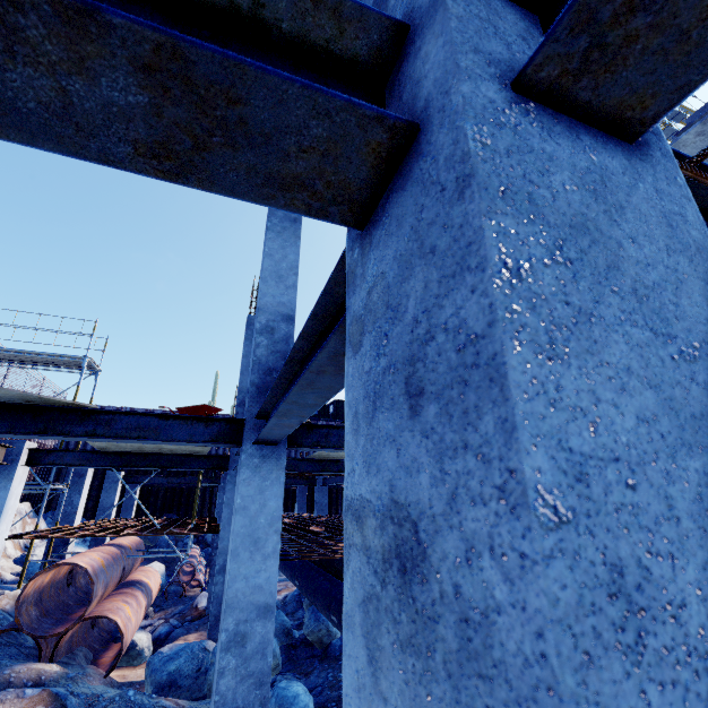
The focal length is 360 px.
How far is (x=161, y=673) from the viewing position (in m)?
7.26

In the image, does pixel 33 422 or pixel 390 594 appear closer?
pixel 390 594

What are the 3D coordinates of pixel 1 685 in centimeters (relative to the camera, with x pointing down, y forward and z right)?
(528, 578, -561)

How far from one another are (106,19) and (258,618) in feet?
17.6

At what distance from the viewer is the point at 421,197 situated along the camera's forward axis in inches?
28.0

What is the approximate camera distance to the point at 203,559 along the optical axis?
19634 mm

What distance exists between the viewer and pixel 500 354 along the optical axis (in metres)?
0.45

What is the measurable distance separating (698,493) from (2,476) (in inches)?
439

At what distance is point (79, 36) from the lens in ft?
1.98

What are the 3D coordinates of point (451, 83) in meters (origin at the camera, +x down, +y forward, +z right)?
(-0.49, 0.65, 0.18)

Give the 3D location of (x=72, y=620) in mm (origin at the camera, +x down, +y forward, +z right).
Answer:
(5707, 7779, -6022)

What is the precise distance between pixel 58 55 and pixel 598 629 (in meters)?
1.12

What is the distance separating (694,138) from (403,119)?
4563 centimetres

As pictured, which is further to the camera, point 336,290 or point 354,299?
point 336,290

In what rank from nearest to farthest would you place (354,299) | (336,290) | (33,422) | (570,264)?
(570,264)
(354,299)
(336,290)
(33,422)

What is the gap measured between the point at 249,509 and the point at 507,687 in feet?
16.2

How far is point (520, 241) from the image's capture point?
0.53m

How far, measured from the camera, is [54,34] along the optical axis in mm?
599

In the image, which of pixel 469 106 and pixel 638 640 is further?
pixel 469 106

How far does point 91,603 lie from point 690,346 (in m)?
10.3

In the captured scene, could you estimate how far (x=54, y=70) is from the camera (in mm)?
650

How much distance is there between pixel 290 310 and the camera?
597 centimetres

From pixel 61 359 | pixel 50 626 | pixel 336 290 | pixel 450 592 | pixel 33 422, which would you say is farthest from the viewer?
pixel 61 359
